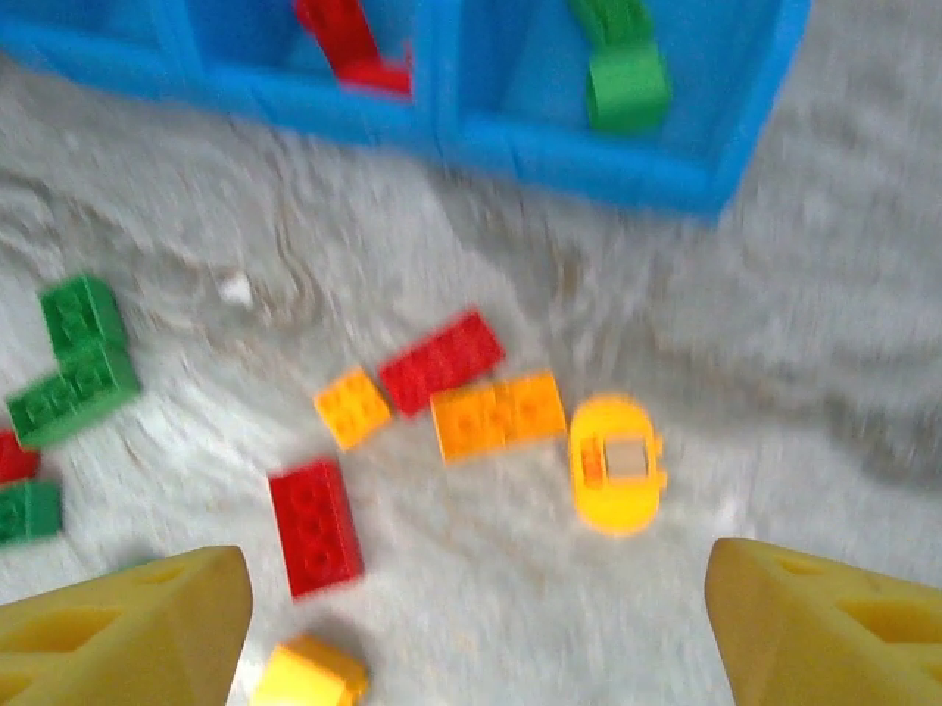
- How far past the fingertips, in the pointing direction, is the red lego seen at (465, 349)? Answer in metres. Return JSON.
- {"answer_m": 0.206}
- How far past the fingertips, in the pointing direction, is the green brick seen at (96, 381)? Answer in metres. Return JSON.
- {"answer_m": 0.216}
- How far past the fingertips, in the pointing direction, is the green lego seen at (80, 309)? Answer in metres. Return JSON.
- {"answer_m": 0.246}
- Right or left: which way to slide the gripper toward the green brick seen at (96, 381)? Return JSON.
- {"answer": "left"}
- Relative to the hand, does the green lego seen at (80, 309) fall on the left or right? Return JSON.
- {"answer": "left"}
